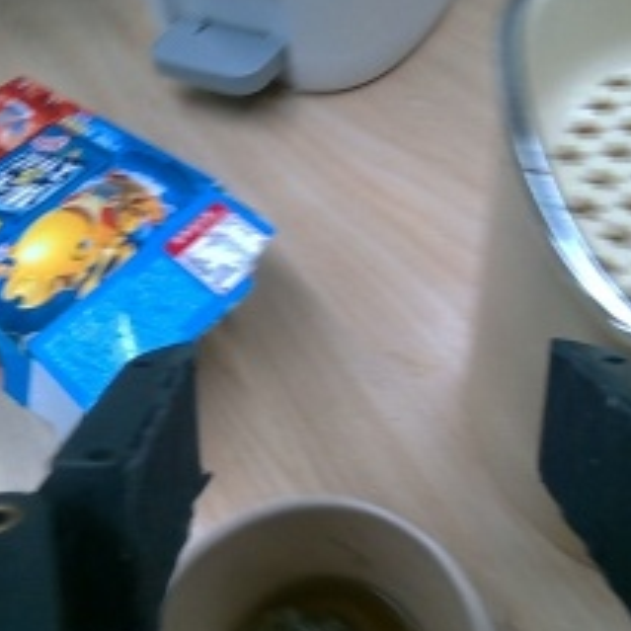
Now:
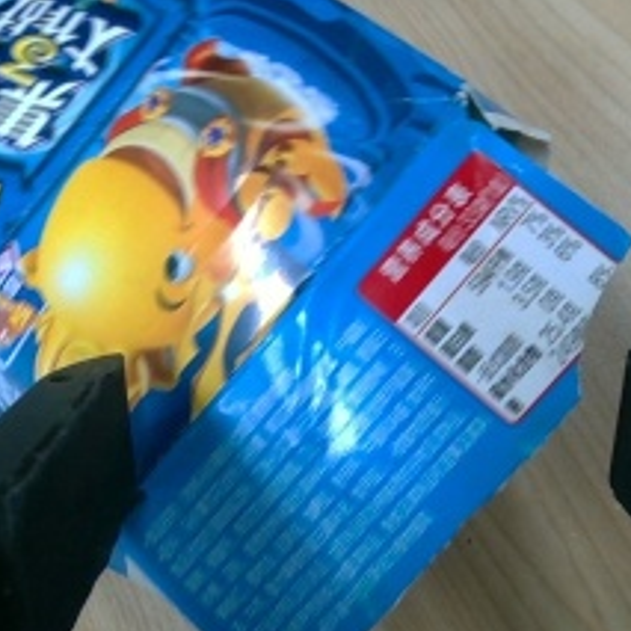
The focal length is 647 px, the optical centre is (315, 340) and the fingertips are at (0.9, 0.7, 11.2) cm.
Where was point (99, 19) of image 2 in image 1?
[67, 163]
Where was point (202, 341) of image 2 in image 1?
[90, 270]
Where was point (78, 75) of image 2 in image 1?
[53, 181]
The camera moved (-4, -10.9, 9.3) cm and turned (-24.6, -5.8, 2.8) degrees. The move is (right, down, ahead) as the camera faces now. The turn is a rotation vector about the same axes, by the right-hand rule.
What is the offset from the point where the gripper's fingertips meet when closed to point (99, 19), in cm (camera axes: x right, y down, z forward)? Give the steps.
Match in image 1: (67, 163)
Lens distortion: small
With the camera's turn undone = (67, 163) rotated by (24.6, 5.8, -2.8) degrees = (73, -170)
Shift in y = -170 - 19 = -189 px
Pixels from centre = -170 - 340 = -510 px
Depth = (focal length * move down - pixels from centre * move ahead) / shift = (647 * (-10.9) - (-510) * 9.3) / (-189) = (-7052.3 - (-4743)) / (-189) = -2309.3 / (-189) = 12.2 cm
Right of the camera = (x - centre x) * depth / focal length = (99 - 315) * 12.2 / 647 = -4.1 cm
Down from the camera = (y - centre y) * depth / focal length = (19 - 340) * 12.2 / 647 = -6.1 cm
From the fingertips = (right, down, depth) - fingertips = (-4.1, -6.1, 12.2) - (0.9, 0.7, 11.2) = (-5.0, -6.8, 1.0) cm
Would closing now pinch that exact spot? no
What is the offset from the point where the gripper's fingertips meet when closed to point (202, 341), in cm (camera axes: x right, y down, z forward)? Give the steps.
Match in image 1: (90, 270)
Lens distortion: small
With the camera's turn undone = (90, 270) rotated by (24.6, 5.8, -2.8) degrees = (124, -26)
Shift in y = -26 - 341 = -367 px
Pixels from centre = -26 - 340 = -366 px
Depth = (focal length * move down - pixels from centre * move ahead) / shift = (647 * (-10.9) - (-366) * 9.3) / (-367) = (-7052.3 - (-3403.8)) / (-367) = -3648.5 / (-367) = 9.9 cm
Right of the camera = (x - centre x) * depth / focal length = (202 - 315) * 9.9 / 647 = -1.7 cm
Down from the camera = (y - centre y) * depth / focal length = (341 - 340) * 9.9 / 647 = 0.0 cm
From the fingertips = (right, down, depth) - fingertips = (-1.7, 0.0, 9.9) - (0.9, 0.7, 11.2) = (-2.6, -0.7, -1.3) cm
Would closing now pinch that exact spot? maybe
